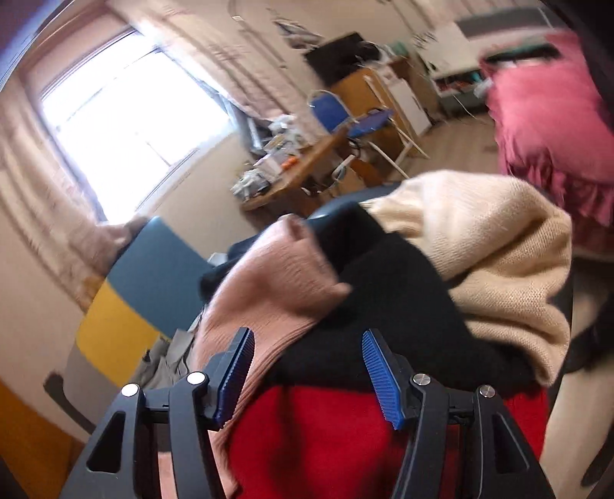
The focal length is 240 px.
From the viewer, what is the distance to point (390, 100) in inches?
52.01

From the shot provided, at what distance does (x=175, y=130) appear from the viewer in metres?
1.08

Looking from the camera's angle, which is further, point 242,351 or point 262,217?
point 262,217

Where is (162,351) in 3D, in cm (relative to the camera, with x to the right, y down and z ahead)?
(-59.2, 34.0, 79.4)

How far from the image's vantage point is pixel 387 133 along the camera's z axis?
1.41 metres

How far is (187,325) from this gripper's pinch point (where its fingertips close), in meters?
0.93

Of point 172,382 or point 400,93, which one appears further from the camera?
point 400,93

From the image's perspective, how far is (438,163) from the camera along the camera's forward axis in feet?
4.03

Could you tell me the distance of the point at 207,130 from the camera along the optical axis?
1.19 metres

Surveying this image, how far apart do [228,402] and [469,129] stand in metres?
2.08

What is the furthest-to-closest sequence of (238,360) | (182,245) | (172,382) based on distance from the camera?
1. (182,245)
2. (172,382)
3. (238,360)

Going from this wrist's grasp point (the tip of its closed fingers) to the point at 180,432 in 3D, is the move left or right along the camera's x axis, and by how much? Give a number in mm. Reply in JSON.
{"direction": "left", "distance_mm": 35}

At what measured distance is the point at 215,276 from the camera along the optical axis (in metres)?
0.25

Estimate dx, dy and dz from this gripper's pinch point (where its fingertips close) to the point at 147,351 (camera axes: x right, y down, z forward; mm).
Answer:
(-663, 306, 644)

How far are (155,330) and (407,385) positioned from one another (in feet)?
3.41

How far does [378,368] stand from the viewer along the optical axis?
0.283 ft

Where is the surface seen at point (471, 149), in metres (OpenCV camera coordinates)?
(1.070, -0.775, 1.117)

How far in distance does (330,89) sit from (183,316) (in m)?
1.84

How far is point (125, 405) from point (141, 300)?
100.7 centimetres

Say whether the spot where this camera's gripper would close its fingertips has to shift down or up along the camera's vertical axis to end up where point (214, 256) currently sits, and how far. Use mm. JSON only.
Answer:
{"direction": "up", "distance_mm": 90}

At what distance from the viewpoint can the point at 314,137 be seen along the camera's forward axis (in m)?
1.19

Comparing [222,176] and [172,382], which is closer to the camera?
[172,382]

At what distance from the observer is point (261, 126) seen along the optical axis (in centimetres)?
119.0

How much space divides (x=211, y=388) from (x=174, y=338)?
862mm

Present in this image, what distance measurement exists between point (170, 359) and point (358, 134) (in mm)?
1417

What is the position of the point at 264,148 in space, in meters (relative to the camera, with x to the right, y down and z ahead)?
(-0.221, -0.627, 1.108)

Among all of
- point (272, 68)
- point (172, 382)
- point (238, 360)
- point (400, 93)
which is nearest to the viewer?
point (238, 360)
